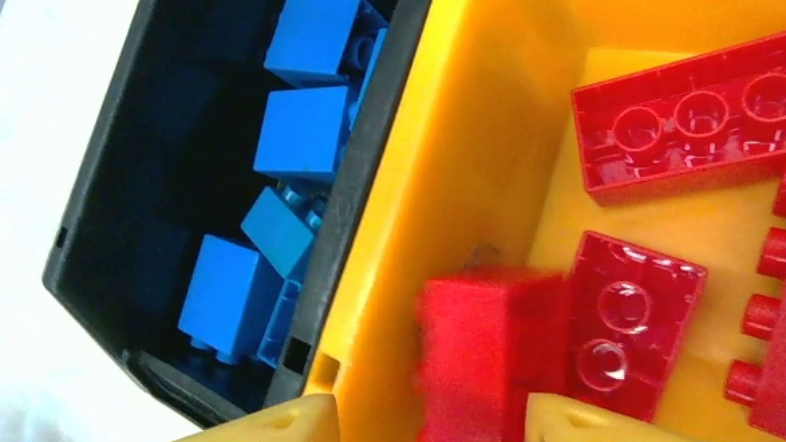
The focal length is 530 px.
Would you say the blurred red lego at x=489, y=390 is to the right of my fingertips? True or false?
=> true
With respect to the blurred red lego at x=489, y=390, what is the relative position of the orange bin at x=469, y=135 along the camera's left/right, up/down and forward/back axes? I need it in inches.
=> left: 0.1in; up: 2.1in; forward: 0.8in
